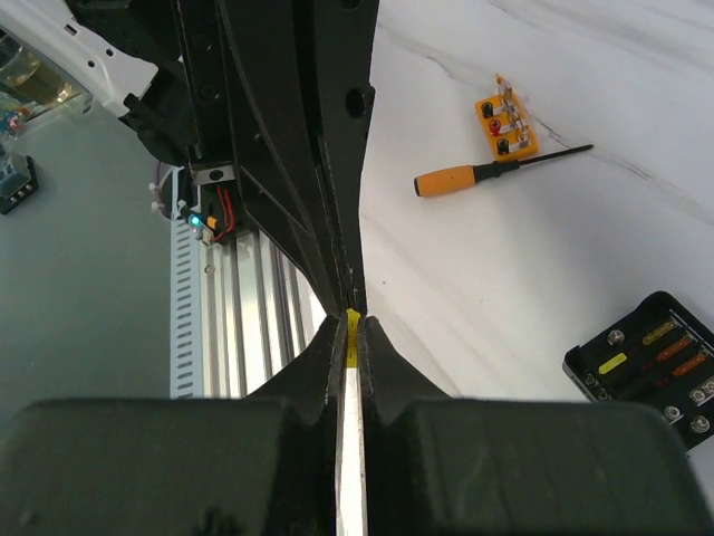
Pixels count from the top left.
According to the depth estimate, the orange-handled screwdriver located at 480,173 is 39.8 centimeters from the camera.
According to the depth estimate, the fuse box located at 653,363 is 28.5 centimeters from the camera.
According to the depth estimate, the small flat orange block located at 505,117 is 41.7 centimeters from the camera.
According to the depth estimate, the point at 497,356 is 34.7 centimeters from the camera.
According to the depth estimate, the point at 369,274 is 41.5 centimeters from the camera.
